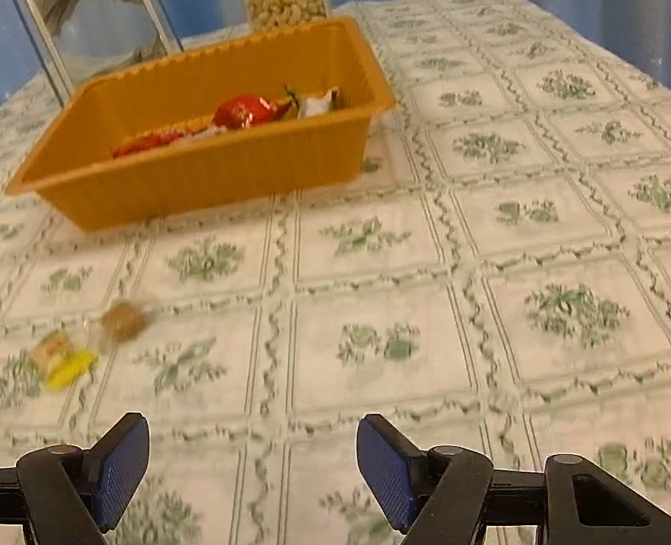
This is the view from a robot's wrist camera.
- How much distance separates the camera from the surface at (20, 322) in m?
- 0.316 metres
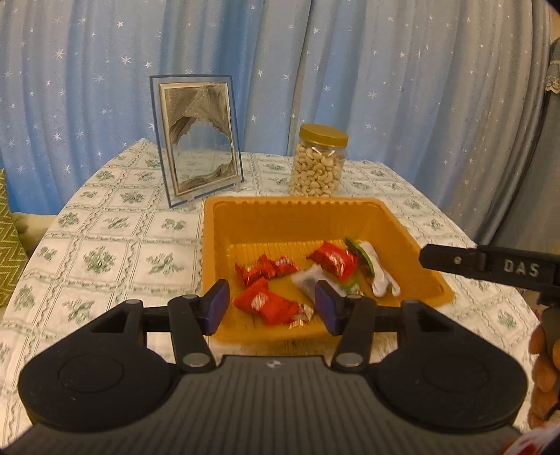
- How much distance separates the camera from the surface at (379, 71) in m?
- 0.650 metres
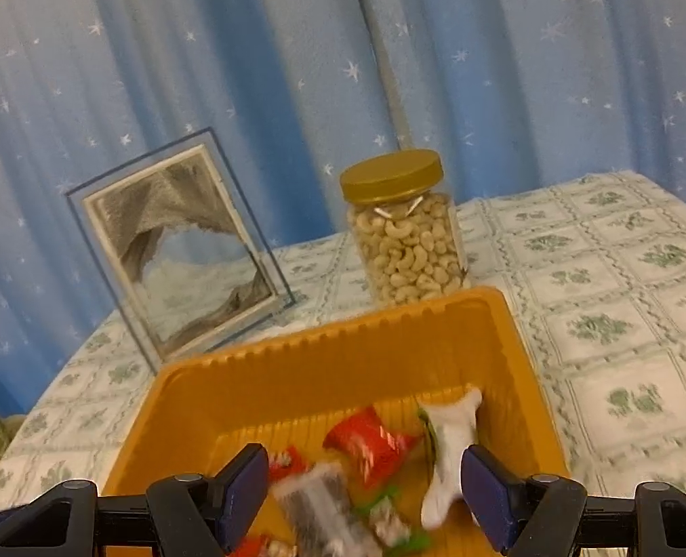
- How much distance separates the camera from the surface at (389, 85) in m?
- 0.674 metres
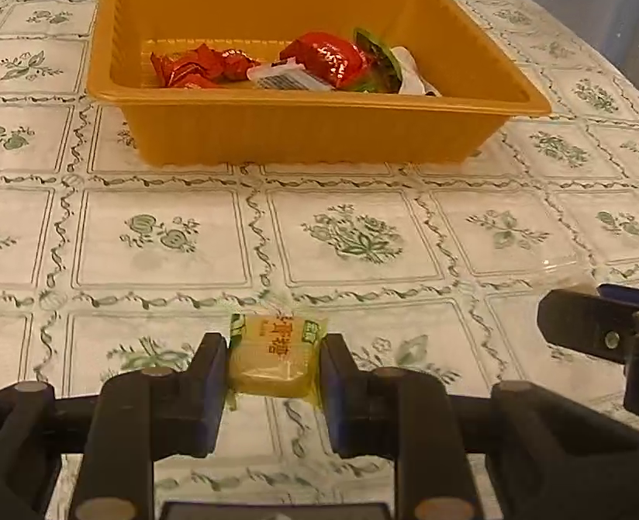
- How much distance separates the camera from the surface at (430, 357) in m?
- 0.264 metres
